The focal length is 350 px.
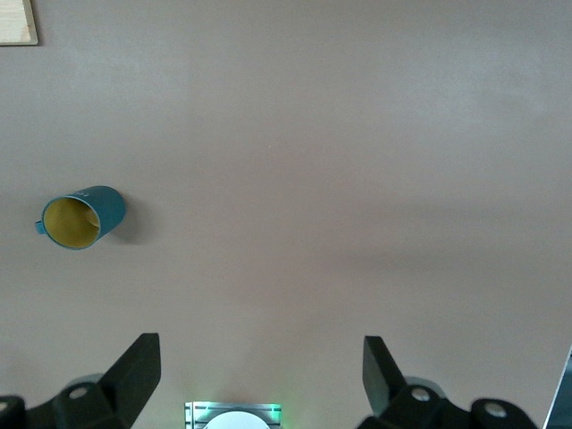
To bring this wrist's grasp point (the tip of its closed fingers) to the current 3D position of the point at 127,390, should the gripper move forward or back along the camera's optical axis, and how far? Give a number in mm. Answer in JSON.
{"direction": "back", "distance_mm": 45}

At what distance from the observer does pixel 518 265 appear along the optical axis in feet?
2.077

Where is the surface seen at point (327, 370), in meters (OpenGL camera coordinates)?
(0.078, -0.307, -0.685)

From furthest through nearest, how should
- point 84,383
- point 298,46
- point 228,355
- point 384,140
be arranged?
point 228,355 > point 384,140 > point 298,46 > point 84,383

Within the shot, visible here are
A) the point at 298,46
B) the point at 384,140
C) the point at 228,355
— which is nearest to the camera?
the point at 298,46

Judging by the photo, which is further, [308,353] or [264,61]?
[308,353]

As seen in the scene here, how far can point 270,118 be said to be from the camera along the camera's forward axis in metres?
0.547

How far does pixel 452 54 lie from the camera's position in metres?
0.529

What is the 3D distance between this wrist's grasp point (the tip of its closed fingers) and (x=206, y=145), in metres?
0.445

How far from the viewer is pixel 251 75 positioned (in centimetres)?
52.8

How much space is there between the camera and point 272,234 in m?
0.601

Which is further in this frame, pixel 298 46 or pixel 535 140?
pixel 535 140

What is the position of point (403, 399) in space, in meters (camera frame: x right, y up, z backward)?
(0.034, -0.055, -0.103)

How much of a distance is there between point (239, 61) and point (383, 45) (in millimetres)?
220

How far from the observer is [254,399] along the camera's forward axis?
2.296ft

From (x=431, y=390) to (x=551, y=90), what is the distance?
636 millimetres

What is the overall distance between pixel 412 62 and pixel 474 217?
11.24 inches

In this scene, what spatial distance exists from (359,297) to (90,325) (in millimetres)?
504

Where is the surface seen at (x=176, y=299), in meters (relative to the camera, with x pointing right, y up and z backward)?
(-0.204, -0.154, -0.631)

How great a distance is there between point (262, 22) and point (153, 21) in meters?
0.160

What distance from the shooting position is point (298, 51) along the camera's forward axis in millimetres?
520

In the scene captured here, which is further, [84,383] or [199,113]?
[199,113]

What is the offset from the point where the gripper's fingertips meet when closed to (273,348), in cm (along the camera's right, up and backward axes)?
(-1.7, -19.6, -50.2)

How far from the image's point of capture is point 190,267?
614 mm

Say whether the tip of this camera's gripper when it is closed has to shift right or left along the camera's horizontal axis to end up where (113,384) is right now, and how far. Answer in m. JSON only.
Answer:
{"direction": "left", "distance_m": 0.046}

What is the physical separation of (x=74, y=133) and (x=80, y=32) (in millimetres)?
149

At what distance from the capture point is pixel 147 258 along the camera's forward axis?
60.7cm
